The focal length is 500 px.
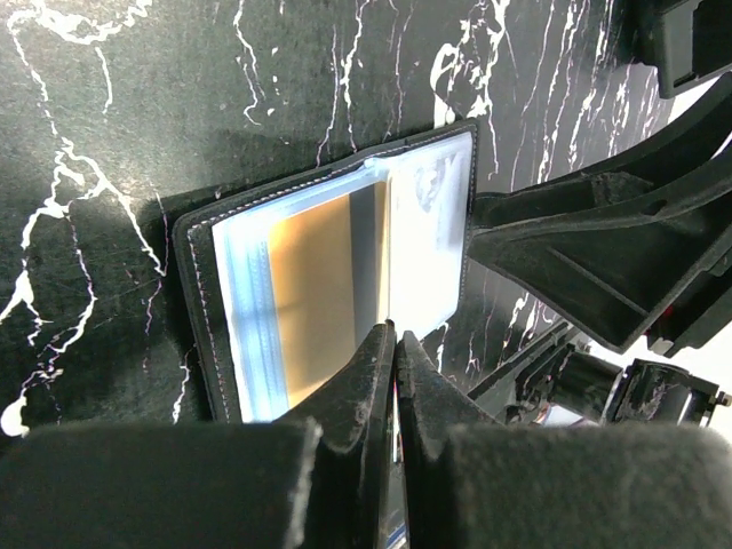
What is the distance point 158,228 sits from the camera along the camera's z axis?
134mm

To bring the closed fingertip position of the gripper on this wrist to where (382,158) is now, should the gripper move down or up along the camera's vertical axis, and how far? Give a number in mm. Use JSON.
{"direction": "up", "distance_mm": 62}

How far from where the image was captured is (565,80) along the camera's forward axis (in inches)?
12.10

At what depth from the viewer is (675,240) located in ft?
0.57

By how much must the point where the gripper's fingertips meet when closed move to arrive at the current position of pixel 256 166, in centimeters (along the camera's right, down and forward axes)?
(-4.1, -5.2, 0.2)

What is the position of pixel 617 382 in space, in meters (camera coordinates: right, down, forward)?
(0.241, 0.103, 0.455)

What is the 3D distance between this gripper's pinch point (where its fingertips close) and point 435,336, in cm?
13.4

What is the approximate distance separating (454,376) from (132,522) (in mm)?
301

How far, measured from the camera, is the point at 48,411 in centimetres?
12.7

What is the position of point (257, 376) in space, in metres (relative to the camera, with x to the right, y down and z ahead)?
(-0.035, 0.033, 0.164)

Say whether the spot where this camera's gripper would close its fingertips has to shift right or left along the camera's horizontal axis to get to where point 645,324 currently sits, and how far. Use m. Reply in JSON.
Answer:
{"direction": "right", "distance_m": 0.102}

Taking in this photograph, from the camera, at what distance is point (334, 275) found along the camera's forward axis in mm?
175

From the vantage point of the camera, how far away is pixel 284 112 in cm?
15.2

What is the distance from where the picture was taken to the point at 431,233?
0.715 feet

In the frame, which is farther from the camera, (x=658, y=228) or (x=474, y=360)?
(x=474, y=360)

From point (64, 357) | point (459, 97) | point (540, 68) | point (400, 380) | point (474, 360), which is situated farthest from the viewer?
point (474, 360)

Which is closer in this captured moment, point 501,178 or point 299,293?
point 299,293

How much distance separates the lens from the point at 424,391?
9.4 centimetres

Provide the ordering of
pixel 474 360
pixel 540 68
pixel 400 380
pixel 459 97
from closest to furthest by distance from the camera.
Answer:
1. pixel 400 380
2. pixel 459 97
3. pixel 540 68
4. pixel 474 360

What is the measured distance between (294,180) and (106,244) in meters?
0.06

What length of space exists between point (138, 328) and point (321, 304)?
2.34 inches

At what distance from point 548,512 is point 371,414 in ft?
0.18

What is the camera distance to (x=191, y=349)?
0.15 m

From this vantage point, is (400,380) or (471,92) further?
(471,92)

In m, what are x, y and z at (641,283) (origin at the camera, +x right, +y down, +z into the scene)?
(0.110, 0.003, 0.189)

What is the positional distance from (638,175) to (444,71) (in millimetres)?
96

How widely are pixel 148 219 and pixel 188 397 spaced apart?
0.196 feet
